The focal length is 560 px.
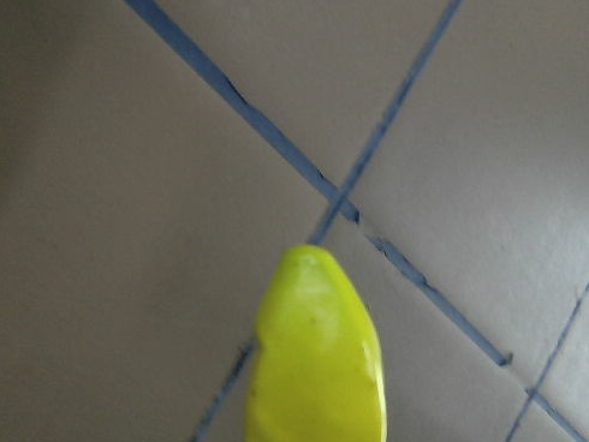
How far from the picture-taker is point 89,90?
252 millimetres

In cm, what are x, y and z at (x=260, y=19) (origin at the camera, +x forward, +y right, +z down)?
(29.8, -1.8, -10.7)

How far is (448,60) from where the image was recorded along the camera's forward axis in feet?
1.31

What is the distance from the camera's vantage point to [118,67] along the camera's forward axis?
10.15 inches

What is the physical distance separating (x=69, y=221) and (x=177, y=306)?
0.08 metres

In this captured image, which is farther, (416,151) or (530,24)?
(530,24)

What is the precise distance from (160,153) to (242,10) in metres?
0.09

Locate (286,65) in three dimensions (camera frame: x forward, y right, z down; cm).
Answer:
(31.6, -0.5, -8.8)

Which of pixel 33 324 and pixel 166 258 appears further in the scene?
pixel 166 258

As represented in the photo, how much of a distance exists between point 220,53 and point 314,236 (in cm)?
13.1

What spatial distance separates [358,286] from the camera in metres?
0.40

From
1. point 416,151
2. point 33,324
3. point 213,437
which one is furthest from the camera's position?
point 416,151

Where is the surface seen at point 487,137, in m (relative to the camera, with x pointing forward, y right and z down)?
(0.451, 0.153, -0.066)

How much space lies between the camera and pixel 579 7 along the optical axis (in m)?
0.49

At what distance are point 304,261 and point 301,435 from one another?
5.2 centimetres

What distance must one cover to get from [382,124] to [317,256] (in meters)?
0.22

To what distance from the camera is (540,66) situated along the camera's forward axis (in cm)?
47.2

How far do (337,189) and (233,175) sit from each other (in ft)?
0.26

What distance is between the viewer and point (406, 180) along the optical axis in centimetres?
40.5

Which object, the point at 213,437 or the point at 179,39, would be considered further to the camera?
the point at 213,437

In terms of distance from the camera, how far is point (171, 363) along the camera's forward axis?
0.32m

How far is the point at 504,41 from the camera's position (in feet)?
1.42

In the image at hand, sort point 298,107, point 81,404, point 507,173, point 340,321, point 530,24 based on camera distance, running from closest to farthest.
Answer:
point 340,321
point 81,404
point 298,107
point 530,24
point 507,173
